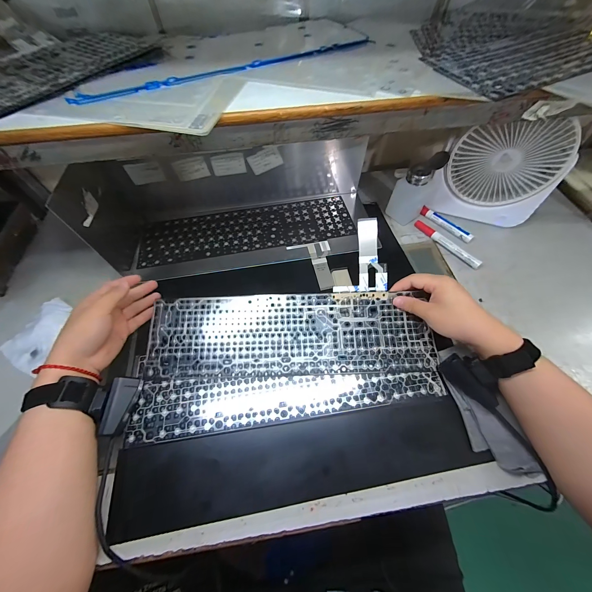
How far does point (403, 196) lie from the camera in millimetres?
500

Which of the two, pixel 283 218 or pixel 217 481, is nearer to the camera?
pixel 217 481

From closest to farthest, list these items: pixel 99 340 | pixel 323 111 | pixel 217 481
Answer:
pixel 323 111 < pixel 217 481 < pixel 99 340

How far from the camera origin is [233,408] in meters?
0.338

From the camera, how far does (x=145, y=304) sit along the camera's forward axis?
415mm

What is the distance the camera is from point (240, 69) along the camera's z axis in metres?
0.308

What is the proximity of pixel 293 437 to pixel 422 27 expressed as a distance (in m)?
0.623

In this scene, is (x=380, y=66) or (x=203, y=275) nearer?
(x=380, y=66)

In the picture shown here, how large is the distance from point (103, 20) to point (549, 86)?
604mm

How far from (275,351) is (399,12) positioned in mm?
606

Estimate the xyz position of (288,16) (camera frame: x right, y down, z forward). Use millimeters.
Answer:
(-12, -441, 396)

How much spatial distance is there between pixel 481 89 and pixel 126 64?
1.371ft

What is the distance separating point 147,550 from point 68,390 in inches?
7.68

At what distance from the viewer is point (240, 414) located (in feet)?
1.095

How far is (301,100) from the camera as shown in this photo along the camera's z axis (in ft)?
0.853

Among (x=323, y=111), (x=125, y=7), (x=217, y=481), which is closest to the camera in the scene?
(x=323, y=111)

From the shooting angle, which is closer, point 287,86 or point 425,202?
point 287,86

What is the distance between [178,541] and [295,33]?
2.213 ft

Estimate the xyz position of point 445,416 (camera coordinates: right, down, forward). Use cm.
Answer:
(19.6, 15.8, 32.9)

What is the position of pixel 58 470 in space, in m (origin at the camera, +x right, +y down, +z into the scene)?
(-0.245, 0.179, 0.259)

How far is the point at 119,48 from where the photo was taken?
13.18 inches

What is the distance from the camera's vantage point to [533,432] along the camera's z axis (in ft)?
0.992

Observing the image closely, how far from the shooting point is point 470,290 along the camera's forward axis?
1.436 ft
